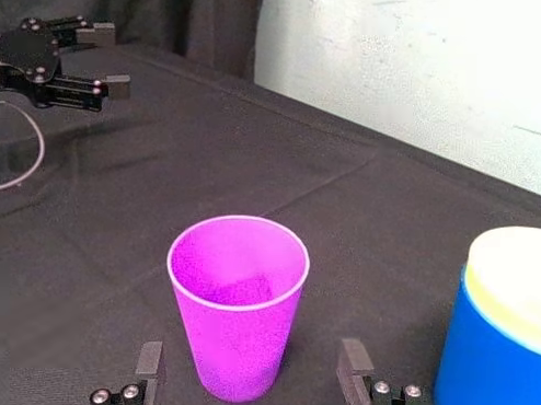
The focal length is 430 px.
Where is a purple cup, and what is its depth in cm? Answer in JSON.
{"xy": [238, 267], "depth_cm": 23.4}
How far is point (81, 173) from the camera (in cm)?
42.2
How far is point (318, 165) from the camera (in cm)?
42.8
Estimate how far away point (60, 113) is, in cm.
54.5
